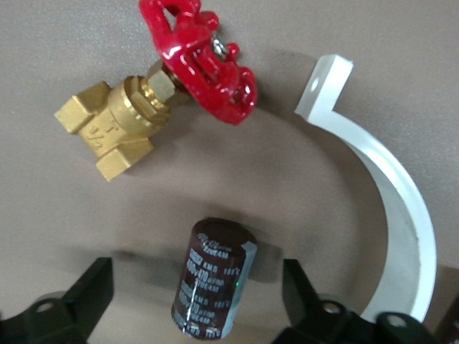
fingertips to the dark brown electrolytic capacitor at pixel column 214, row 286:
44 millimeters
